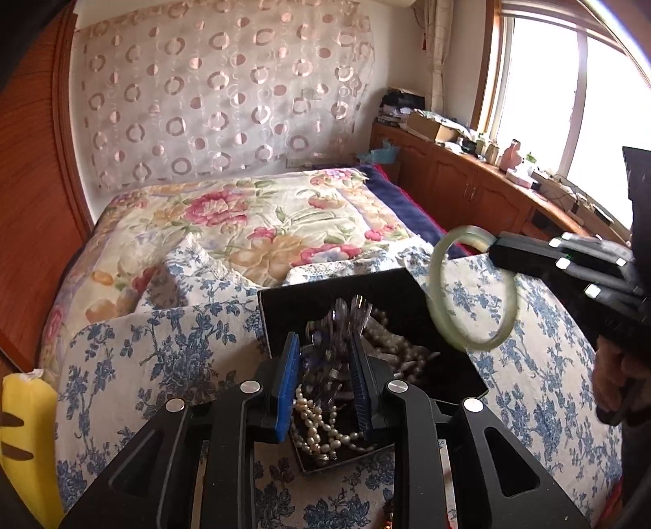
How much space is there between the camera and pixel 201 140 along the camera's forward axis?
1485 millimetres

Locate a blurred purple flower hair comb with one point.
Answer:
(340,326)

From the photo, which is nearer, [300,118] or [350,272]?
[350,272]

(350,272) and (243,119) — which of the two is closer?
(350,272)

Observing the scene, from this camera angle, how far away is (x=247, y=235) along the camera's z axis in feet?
2.622

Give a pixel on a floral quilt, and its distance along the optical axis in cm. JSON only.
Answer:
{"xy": [244, 220], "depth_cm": 88.1}

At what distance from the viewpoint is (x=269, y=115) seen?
1.567 m

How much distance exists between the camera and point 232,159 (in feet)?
5.558

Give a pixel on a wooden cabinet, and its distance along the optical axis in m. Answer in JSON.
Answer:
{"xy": [468, 183], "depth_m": 1.246}

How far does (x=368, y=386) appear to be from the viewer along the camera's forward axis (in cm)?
8.1

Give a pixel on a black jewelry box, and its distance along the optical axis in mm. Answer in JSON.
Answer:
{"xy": [285, 303], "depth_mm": 188}

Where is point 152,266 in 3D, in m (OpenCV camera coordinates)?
(-0.541, -0.033, 0.650)

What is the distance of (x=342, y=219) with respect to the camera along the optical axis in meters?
0.940

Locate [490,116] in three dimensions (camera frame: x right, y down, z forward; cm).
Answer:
(127.6, -123.8, 131.6)

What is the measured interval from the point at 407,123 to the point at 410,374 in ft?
6.481

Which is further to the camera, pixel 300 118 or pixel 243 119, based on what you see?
pixel 300 118

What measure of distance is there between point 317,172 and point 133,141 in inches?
56.15

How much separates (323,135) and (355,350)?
207.5 centimetres

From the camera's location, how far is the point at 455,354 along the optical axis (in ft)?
0.522

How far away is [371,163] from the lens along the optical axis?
64.64 inches

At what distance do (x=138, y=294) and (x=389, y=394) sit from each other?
2.371 ft

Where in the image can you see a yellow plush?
(25, 431)
